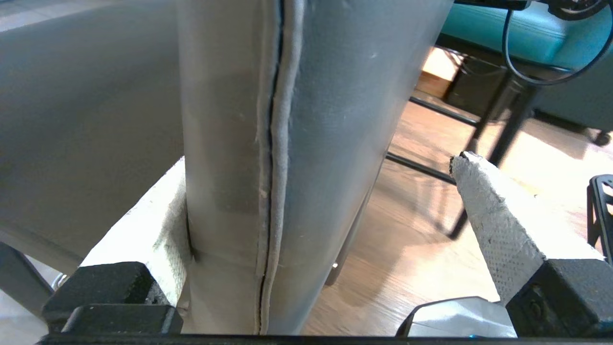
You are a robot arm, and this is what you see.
Q1. distance from camera to pixel (595, 48)? Round it.
A1. 55 centimetres

Q2. which one closer to camera, pixel (520, 39) or pixel (379, 230)?
A2. pixel (520, 39)

Q3. ok so pixel (422, 118) and pixel (27, 324), which one is further away from the camera in this shot
A3. pixel (422, 118)

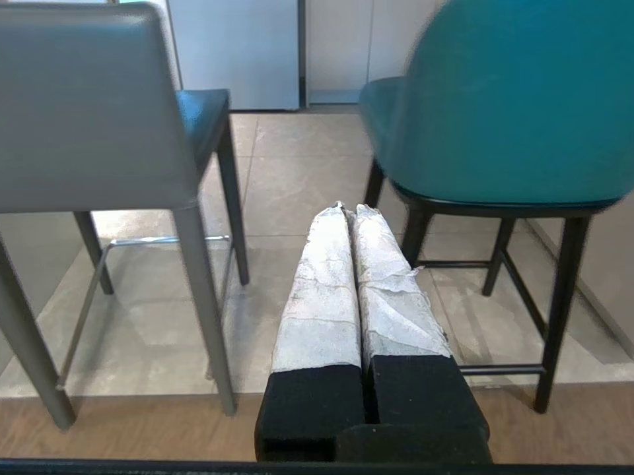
Q4. distance from camera to pixel (188, 374)? Round it.
A4. 100 centimetres

Q5. which one closer to camera, pixel (295, 34) or pixel (18, 127)?
A5. pixel (18, 127)

Q6. ok so pixel (218, 66) and pixel (626, 137), which one is further away from the camera in this shot
A6. pixel (218, 66)

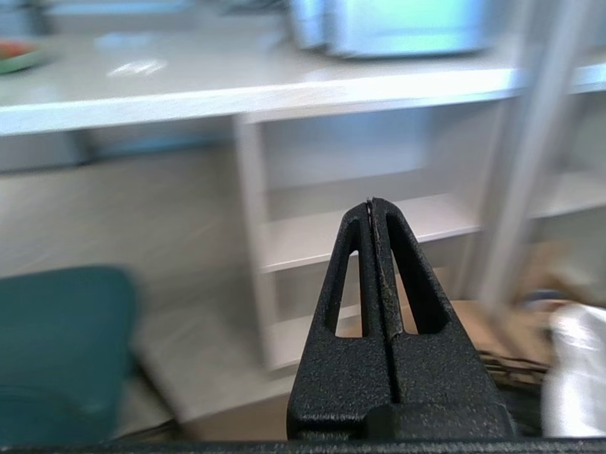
Q7. distance from camera to pixel (12, 80)? Round it.
A7. 70 centimetres

Q8. which one closer to camera, pixel (530, 159) or pixel (209, 334)?
A8. pixel (530, 159)

Q9. ok so pixel (131, 197) and pixel (166, 67), which one is further away from the camera in this shot
A9. pixel (131, 197)

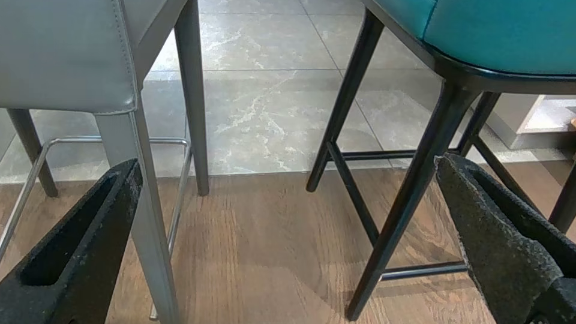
Q10. distance from camera to pixel (218, 87)? Round it.
A10. 141 centimetres

Q11. which one closer to camera, pixel (480, 38) or pixel (232, 197)?
A11. pixel (480, 38)

Q12. ok so pixel (506, 107) and pixel (216, 242), which one is further away from the camera in this shot
A12. pixel (506, 107)

